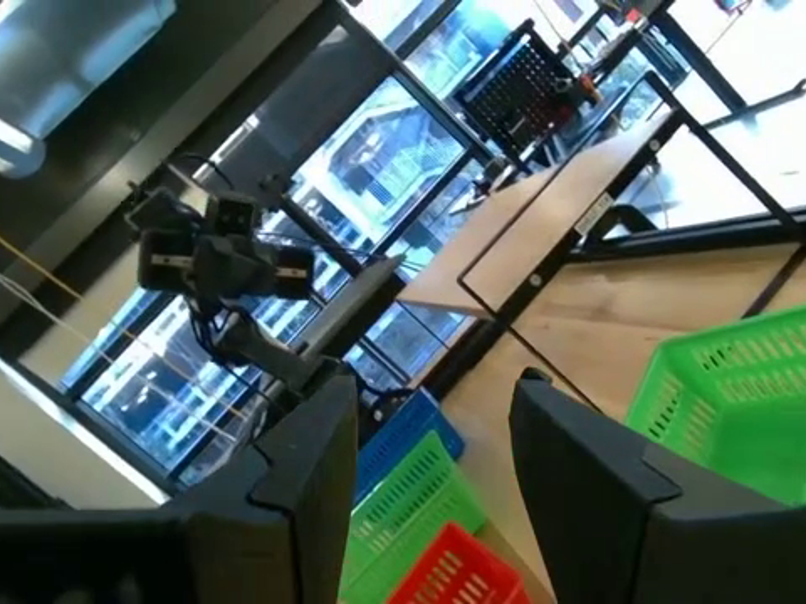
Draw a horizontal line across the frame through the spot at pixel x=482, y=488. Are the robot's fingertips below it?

No.

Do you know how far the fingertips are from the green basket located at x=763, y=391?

30.6 cm.

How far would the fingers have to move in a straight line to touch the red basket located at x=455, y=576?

33.9 cm.

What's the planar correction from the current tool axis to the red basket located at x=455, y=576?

Right: 3.9 cm, down: 26.8 cm.

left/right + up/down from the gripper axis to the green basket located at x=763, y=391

Right: 21.4 cm, down: 10.8 cm.

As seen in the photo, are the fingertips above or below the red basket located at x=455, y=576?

Above.

